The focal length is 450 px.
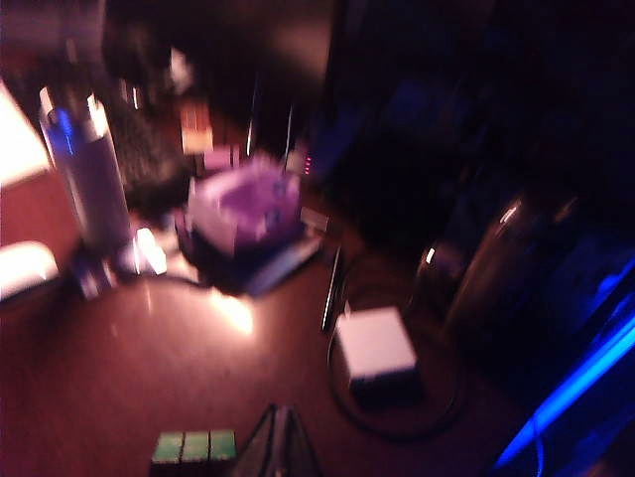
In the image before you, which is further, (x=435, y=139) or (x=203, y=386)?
(x=435, y=139)

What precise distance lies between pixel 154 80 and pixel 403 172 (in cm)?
52.1

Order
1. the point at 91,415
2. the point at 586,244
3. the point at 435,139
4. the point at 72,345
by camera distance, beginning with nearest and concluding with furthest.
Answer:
1. the point at 91,415
2. the point at 72,345
3. the point at 586,244
4. the point at 435,139

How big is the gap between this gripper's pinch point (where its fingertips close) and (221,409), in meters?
0.43

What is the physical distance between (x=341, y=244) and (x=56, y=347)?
15.44 inches

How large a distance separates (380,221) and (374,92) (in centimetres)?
42.5

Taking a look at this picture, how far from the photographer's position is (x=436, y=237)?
2.290 ft

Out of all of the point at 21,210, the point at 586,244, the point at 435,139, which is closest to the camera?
the point at 586,244

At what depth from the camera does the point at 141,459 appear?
440 mm

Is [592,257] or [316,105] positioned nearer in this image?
[592,257]

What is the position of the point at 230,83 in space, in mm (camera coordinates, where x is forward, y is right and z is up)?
(937, -191, 317)

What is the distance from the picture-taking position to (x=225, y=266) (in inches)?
24.25

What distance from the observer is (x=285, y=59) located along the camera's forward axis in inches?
27.90

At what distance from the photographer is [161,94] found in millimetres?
899

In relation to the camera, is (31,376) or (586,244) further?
(586,244)

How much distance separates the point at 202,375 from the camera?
511mm

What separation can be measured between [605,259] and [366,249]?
0.31 metres

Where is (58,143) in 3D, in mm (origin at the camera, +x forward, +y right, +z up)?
(499, -292, 103)

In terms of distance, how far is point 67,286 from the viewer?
0.58 metres

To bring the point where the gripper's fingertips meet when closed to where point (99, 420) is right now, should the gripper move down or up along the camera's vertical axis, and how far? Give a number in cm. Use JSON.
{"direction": "down", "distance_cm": 15.0}

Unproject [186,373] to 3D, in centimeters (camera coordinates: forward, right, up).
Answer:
(51.1, -15.5, -15.3)

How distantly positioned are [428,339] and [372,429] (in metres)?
0.15

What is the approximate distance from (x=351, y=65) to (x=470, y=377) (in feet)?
2.65

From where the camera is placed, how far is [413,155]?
32.71 inches

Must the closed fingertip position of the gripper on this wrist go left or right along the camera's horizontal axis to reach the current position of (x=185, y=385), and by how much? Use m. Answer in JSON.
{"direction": "left", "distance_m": 0.143}

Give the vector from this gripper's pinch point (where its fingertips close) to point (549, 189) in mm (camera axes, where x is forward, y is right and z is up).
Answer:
(376, 244, 87)

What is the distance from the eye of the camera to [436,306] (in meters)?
0.61
